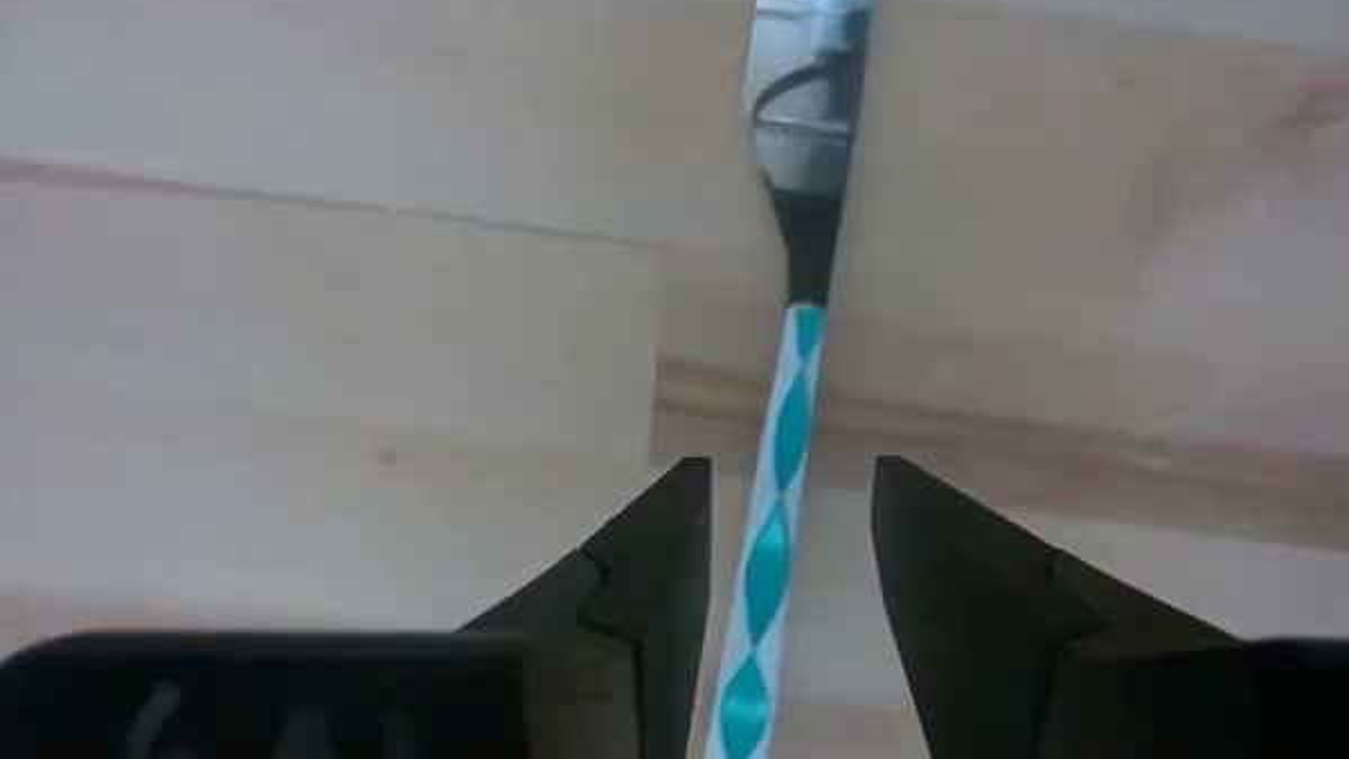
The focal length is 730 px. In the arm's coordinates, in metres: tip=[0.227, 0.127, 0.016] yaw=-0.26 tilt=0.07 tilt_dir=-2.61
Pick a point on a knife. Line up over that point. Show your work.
Knife: pixel (807, 192)
Where the gripper would land: (791, 412)
Gap right in the picture ~ 0.001 m
Gap up in the picture ~ 0.038 m
Picture right, in the arm's axes = (cos(yaw), sin(yaw)) = (cos(-0.26), sin(-0.26)) = (0.966, -0.257)
Picture up, in the arm's axes = (-sin(yaw), cos(yaw)) = (0.257, 0.966)
Move = gap right * picture right + gap up * picture up = 0.001 * (0.966, -0.257) + 0.038 * (0.257, 0.966) = (0.011, 0.036) m
Target = tip + move = (0.227, 0.127) + (0.011, 0.036) = (0.238, 0.163) m
Length of the move = sqrt(0.011**2 + 0.036**2) = 0.038 m
Lined up before the move (within 0.02 m)? 0.038 >= 0.02, so no
